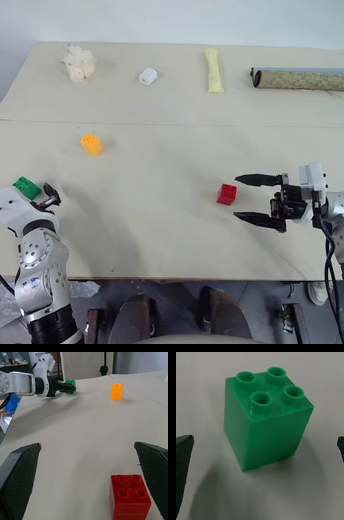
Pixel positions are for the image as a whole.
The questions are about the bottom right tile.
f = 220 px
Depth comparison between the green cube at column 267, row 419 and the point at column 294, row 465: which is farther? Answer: The point at column 294, row 465.
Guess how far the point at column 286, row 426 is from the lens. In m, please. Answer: Approximately 0.100 meters.
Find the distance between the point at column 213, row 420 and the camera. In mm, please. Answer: Approximately 132 millimeters.
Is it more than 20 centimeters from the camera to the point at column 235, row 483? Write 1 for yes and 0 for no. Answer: 0
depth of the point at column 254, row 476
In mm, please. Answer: Approximately 113 millimeters.
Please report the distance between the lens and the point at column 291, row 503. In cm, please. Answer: Approximately 10.6 centimeters.
